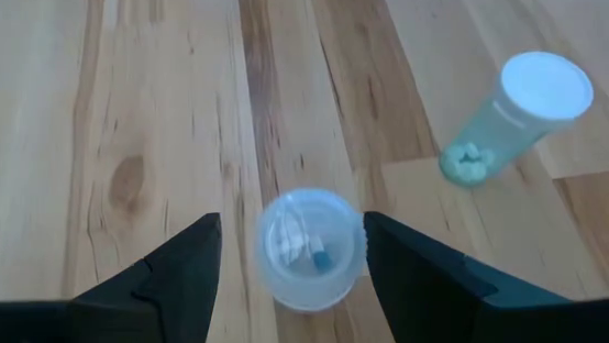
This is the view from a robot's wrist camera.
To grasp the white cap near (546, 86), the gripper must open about 2.6 cm.
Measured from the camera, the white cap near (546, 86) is 10.9 cm away.
